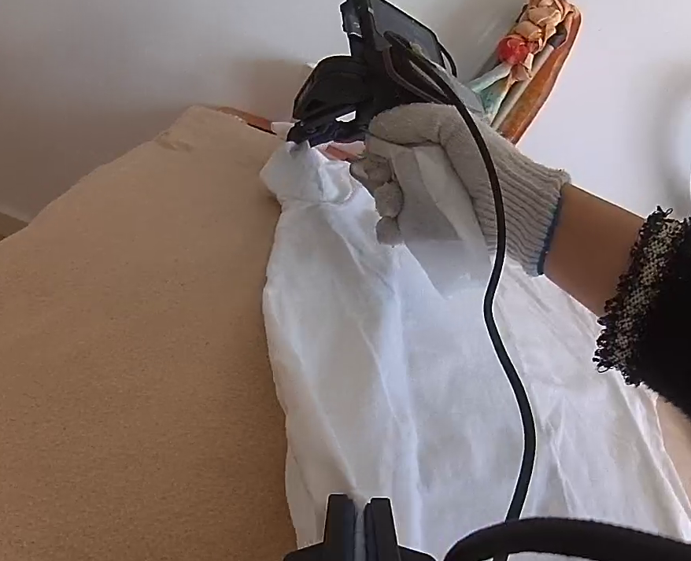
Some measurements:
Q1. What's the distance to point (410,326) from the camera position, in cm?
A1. 30.7 cm

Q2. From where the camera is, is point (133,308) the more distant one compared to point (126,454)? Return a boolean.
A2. true

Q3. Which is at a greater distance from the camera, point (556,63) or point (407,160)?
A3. point (556,63)

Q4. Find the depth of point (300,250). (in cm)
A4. 32.0 cm

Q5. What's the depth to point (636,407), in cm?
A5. 40.2 cm

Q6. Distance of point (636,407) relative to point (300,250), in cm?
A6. 35.2 cm

